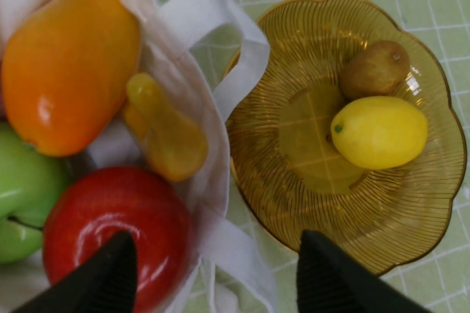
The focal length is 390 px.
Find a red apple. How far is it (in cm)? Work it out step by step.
Position in the image: (121, 199)
Endpoints: (52, 210), (190, 258)
Apparent size = sqrt((190 - 52)^2 + (258 - 210)^2) = 146 px
True size ≈ 7.3 cm
Depth = focal length * true size / apparent size = 390 * 7.3 / 146 = 19.5 cm
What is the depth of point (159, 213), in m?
0.191
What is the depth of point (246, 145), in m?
0.342
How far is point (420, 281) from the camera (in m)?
0.383
